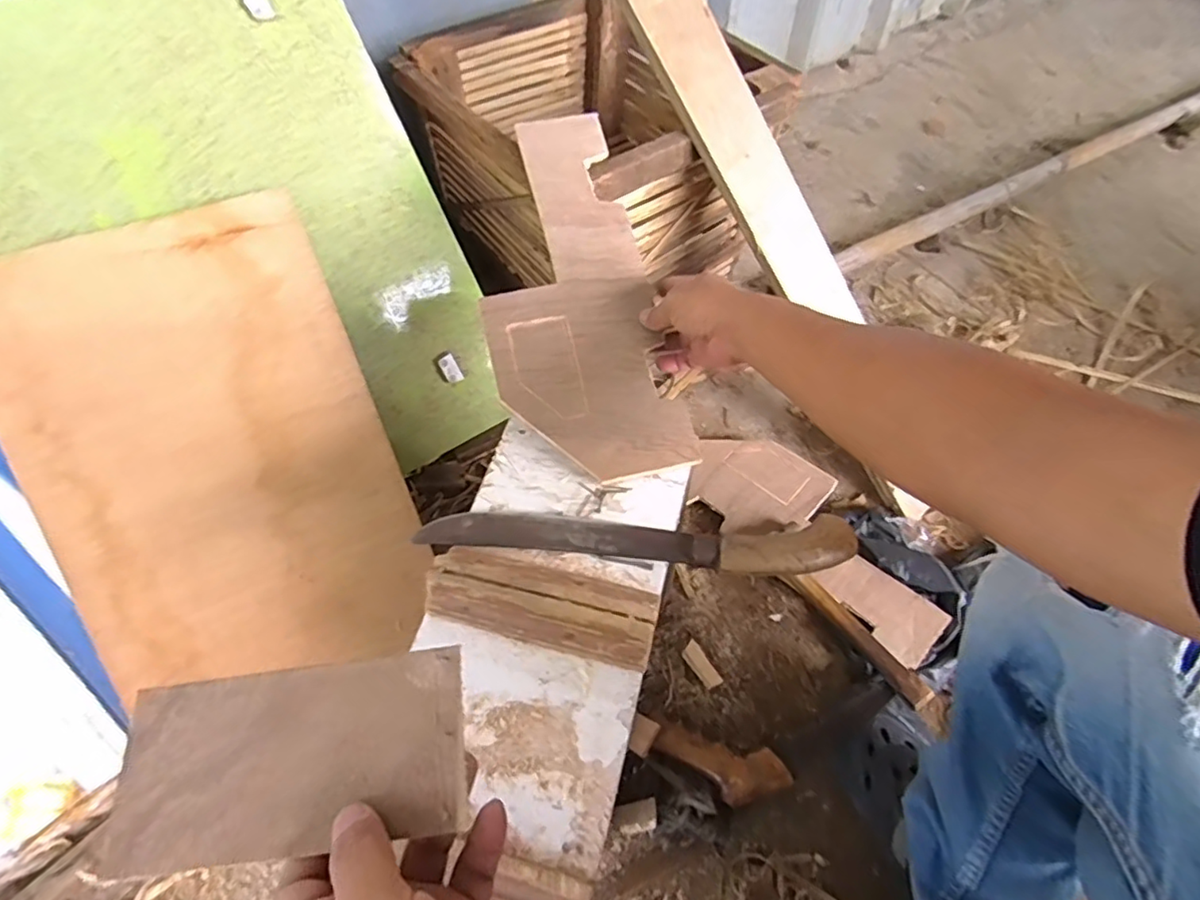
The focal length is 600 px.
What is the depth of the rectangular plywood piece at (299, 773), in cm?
27.9
